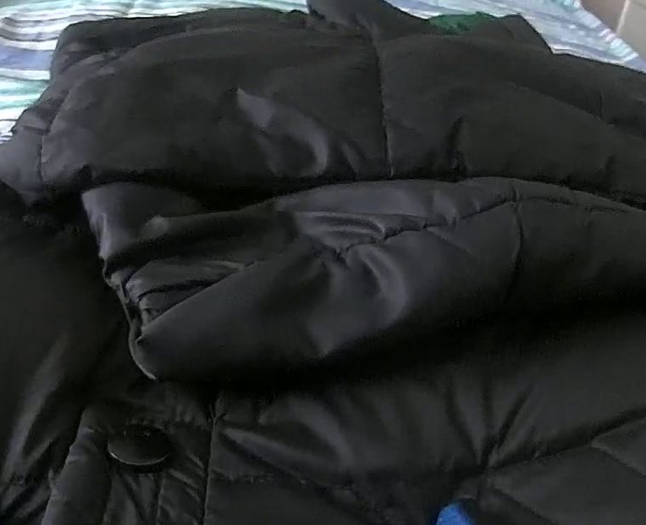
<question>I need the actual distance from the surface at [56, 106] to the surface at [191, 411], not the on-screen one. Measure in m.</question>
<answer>About 0.108 m</answer>
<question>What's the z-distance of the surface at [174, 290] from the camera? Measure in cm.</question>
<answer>About 11.0 cm</answer>
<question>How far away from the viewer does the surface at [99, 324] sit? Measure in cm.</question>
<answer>About 11.0 cm</answer>
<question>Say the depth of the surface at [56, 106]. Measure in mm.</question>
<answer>About 145 mm</answer>
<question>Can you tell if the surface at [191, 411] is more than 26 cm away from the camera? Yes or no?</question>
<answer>No</answer>
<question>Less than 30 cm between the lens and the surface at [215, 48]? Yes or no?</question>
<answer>Yes</answer>
